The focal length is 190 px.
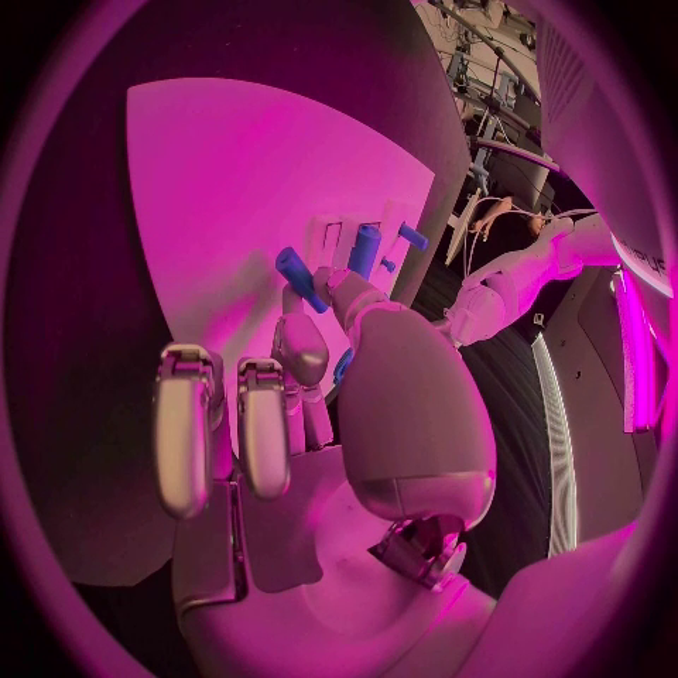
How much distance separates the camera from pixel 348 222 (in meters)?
0.144

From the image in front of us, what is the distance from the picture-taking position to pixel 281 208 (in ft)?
0.357

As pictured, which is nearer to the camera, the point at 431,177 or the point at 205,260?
the point at 205,260

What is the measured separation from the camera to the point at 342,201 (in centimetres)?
14.6

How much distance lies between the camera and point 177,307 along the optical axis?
0.085 meters

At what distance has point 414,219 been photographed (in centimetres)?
28.9

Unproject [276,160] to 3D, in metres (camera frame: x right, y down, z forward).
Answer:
(-0.033, -0.081, 0.088)

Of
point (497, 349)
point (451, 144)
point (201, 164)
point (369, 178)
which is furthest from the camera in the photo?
point (497, 349)

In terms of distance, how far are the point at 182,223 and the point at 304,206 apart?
0.080 m

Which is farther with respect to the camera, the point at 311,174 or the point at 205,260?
the point at 311,174

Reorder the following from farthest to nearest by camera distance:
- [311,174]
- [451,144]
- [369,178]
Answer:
[451,144]
[369,178]
[311,174]

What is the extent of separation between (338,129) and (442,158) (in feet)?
0.978

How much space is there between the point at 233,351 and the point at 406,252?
331 millimetres

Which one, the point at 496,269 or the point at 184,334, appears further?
the point at 496,269

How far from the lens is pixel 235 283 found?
4.36 inches

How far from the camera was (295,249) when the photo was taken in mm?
137

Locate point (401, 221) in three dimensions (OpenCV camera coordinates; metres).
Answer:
(0.099, -0.137, 0.247)

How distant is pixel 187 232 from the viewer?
72mm

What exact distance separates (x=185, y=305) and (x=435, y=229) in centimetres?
58.6

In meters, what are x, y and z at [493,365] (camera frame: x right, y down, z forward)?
(1.415, 0.189, 1.332)

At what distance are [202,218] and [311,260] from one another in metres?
0.091

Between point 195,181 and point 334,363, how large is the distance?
30.7 cm

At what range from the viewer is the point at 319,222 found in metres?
0.133
